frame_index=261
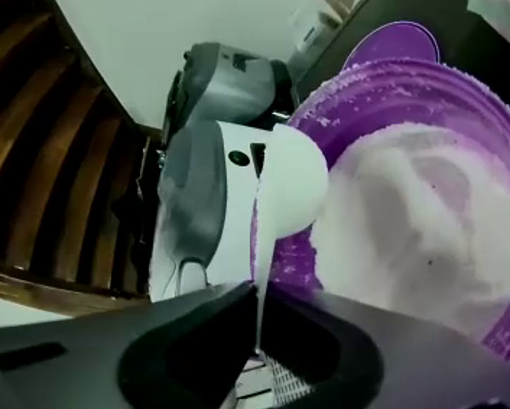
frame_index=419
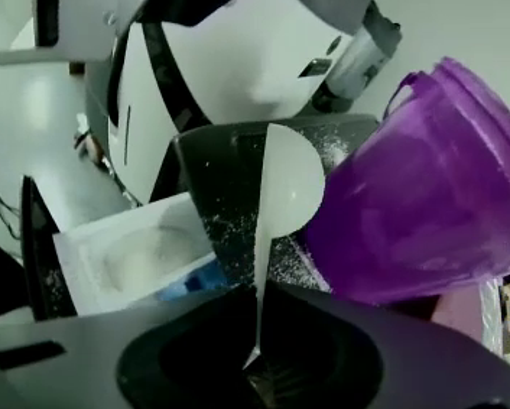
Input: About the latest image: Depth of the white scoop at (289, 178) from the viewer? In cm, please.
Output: 10.5 centimetres
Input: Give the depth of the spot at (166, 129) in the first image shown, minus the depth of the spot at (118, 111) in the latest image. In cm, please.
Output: 38.5 centimetres
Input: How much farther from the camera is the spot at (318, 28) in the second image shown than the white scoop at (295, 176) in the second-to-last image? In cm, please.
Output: 19.8 centimetres
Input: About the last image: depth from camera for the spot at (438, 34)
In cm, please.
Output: 75.0 centimetres
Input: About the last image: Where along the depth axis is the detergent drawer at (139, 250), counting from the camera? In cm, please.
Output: 16.8 centimetres
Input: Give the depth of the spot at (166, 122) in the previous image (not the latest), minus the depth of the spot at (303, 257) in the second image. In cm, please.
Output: 72.4 centimetres
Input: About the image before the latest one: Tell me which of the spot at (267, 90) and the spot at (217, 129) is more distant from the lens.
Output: The spot at (267, 90)
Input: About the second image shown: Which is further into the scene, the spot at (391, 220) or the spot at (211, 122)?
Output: The spot at (211, 122)
